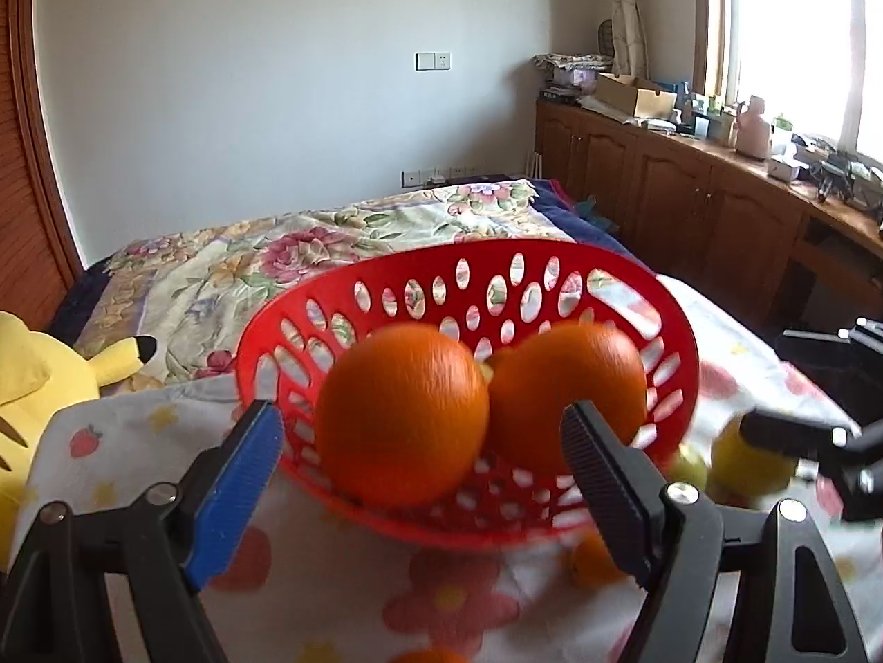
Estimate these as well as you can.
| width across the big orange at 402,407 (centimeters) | 7.3 |
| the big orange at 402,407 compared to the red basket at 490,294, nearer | big orange |
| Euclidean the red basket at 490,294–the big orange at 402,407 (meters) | 0.186 |
